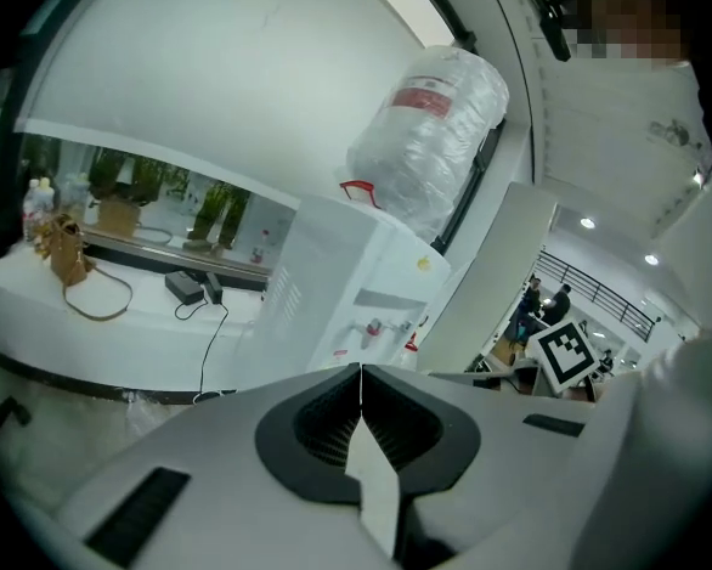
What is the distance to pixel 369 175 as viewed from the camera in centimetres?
32.2

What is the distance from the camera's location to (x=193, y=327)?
1.405ft

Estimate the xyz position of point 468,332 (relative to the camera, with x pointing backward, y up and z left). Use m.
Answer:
(-1.309, -0.385, -0.896)

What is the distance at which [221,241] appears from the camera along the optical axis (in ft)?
2.565

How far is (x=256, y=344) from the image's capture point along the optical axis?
48.0 cm

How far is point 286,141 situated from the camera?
60.3cm

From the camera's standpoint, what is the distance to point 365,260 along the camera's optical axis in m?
0.235

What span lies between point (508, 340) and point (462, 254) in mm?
1708

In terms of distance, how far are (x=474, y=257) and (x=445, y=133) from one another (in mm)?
1369

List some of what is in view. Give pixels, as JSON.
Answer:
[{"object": "big water bottle", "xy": [430, 135]}, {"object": "white water dispenser", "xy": [357, 300]}]

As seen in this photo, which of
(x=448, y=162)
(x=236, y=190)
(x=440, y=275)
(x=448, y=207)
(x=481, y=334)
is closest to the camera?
(x=448, y=162)

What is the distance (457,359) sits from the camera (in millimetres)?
1330

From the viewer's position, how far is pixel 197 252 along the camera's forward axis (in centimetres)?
68.9

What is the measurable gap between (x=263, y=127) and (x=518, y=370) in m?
0.952

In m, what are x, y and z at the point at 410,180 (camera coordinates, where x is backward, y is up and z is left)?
(-0.298, 0.191, -0.098)

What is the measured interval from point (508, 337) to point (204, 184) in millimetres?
3325

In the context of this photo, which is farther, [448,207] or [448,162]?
[448,207]

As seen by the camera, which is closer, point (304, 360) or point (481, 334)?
point (304, 360)
